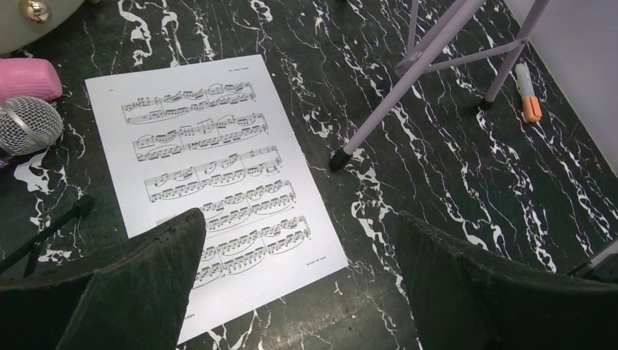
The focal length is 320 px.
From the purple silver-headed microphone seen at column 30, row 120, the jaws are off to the right as seen in the photo.
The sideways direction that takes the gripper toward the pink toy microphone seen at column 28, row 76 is left.
